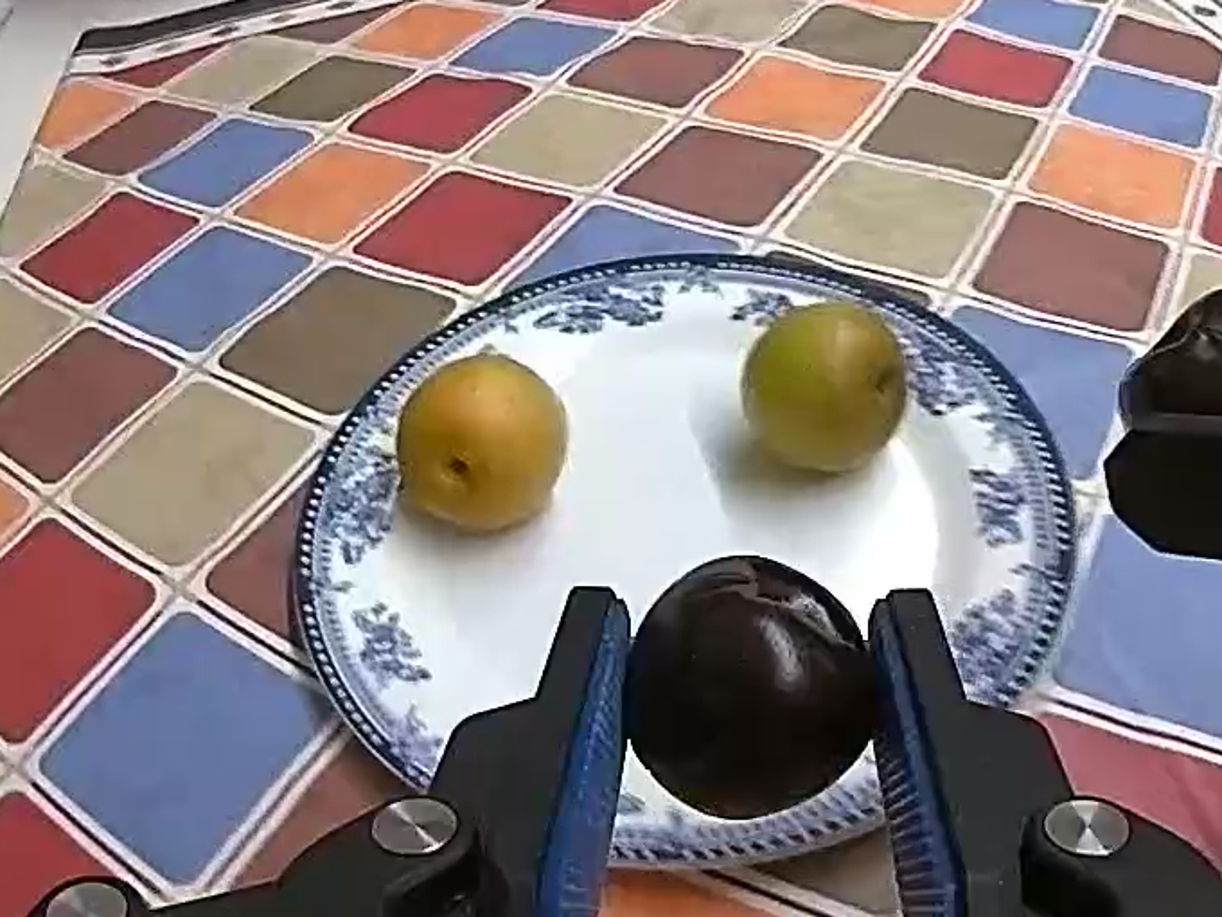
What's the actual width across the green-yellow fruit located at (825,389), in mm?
Roughly 46 mm.
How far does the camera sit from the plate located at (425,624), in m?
0.278 m.
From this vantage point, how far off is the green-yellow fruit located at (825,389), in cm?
The depth is 30.2 cm.
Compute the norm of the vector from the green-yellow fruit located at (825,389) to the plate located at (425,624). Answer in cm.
Around 12.6 cm.
